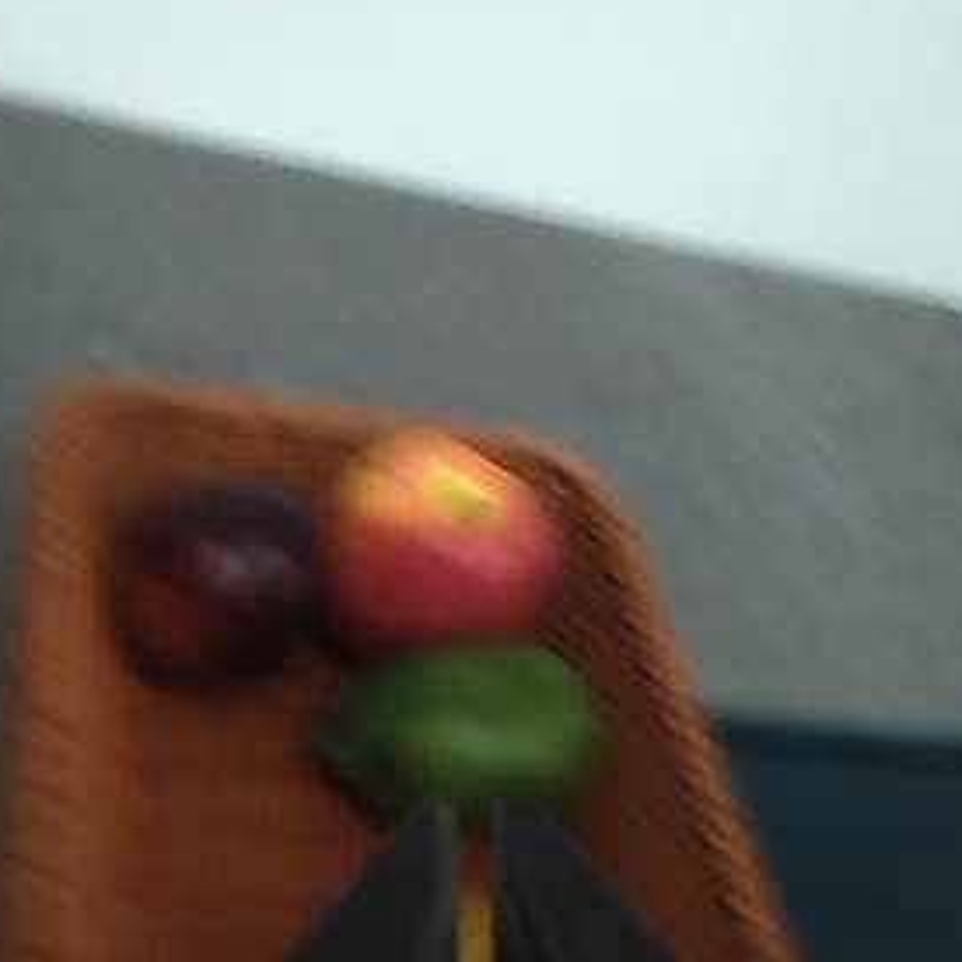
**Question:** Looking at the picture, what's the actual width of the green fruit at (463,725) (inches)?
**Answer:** ~1.9 in

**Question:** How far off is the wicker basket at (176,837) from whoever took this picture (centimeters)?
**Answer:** ~43.2 cm

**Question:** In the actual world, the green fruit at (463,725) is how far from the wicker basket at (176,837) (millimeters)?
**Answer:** ~83 mm

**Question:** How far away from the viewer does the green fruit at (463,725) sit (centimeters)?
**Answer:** ~43.6 cm

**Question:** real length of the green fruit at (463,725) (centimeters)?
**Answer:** ~8.0 cm

